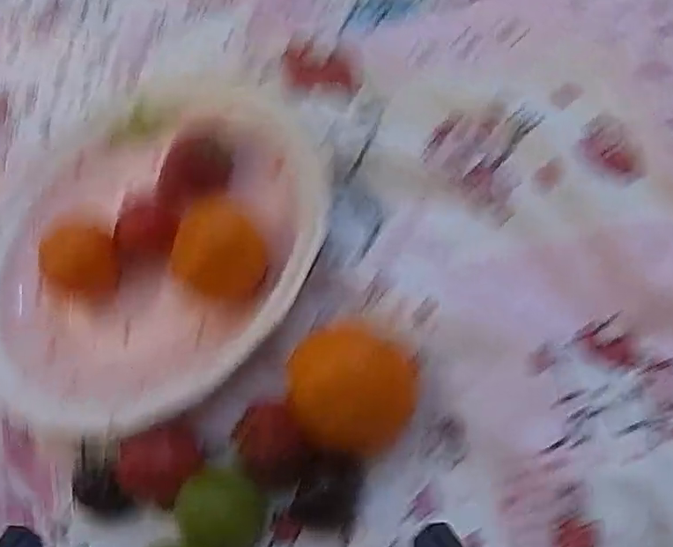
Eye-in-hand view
- I need the depth offset of pixel column 219, row 23 relative to pixel column 184, row 164, please.
- Pixel column 219, row 23 sits 2.5 inches further back.
- Need the closer of pixel column 306, row 104 and pixel column 610, row 295 to the camera.
- Pixel column 610, row 295 is closest.
- Any idea how far pixel column 306, row 104 is from pixel column 184, row 164?
- ~2.6 inches
- Need the farther of pixel column 264, row 124 and pixel column 474, row 500 from the camera.
- Pixel column 264, row 124 is farther.
- How far back from the lens is pixel column 312, row 522?
- Depth: 6.4 inches.
